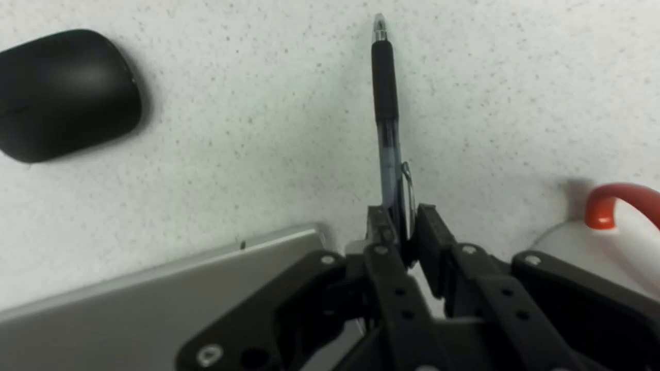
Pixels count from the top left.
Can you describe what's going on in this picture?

A black gripper is reaching over a pale surface and has a pen between its fingers. A dark computer mouse, a flat grey item that looks like a closed laptop, and a white object with a red handle are around it.

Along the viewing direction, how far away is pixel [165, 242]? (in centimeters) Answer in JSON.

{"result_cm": 27.3}

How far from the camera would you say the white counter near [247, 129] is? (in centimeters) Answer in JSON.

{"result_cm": 23.7}

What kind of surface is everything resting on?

A white speckled tabletop or counter.

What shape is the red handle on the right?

It is a curved loop.

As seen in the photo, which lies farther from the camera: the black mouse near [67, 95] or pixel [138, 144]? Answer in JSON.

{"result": "pixel [138, 144]"}

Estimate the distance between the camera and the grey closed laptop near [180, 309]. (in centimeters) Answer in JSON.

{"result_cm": 27.4}

